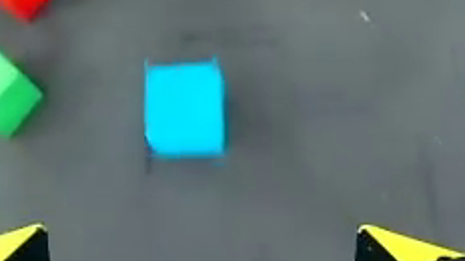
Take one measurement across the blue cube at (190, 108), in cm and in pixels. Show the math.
Physical span ≈ 3.1 cm
Endpoints: (145, 108), (225, 108)
Span in the image = 225 − 145 = 80 px
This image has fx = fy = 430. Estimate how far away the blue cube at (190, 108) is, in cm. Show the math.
Distance from the camera = focal length × physical span / span in the image = 430 × 3.1 / 80 = 16.7 cm
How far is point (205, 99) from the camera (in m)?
0.17
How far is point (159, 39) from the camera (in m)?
0.21
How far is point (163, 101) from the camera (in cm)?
16.5
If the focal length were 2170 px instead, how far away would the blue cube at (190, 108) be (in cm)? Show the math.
Distance from the camera = focal length × physical span / span in the image = 2170 × 3.1 / 80 = 84.1 cm
